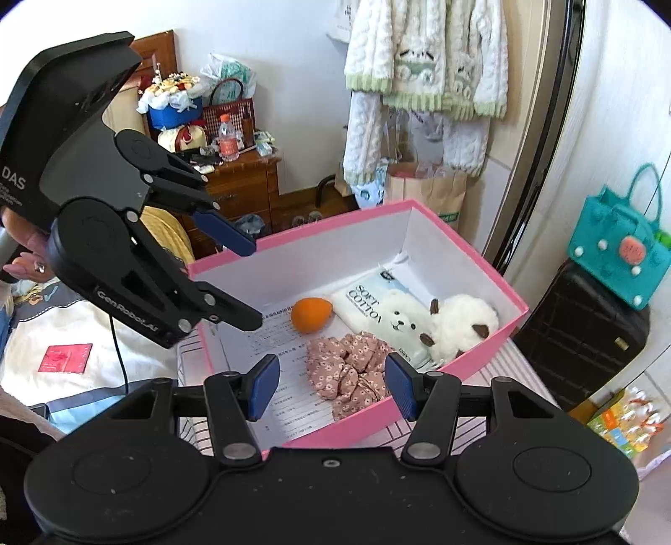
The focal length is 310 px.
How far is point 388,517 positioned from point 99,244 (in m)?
0.15

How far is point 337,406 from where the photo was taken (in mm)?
290

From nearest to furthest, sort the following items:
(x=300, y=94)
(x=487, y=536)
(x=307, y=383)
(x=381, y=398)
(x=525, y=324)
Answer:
(x=487, y=536) < (x=381, y=398) < (x=307, y=383) < (x=525, y=324) < (x=300, y=94)

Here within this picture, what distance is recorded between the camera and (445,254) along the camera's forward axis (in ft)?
1.18

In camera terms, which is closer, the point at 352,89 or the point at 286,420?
the point at 286,420

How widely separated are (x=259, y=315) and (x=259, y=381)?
9.7 centimetres

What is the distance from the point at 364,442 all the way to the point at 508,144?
1.16 m

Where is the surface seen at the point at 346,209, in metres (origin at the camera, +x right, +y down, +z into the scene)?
(0.089, -0.451, 1.676)

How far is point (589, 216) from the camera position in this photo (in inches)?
22.60

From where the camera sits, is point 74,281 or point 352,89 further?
point 352,89

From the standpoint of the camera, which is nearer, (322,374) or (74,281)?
(74,281)

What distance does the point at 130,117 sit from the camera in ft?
2.81

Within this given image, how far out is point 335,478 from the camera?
0.05 meters

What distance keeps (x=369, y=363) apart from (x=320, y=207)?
1.47 m

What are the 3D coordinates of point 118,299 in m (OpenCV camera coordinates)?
(-0.093, 0.003, 0.115)

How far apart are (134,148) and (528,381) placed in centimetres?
46.2

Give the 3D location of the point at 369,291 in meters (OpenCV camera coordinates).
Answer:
(0.048, 0.000, 0.389)

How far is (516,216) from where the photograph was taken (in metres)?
0.78

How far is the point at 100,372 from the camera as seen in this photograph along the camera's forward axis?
21.70 inches

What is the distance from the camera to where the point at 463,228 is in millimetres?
1348

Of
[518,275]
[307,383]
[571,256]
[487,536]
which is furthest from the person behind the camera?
[518,275]

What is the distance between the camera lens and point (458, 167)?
1095mm

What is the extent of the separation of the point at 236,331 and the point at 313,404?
129 millimetres
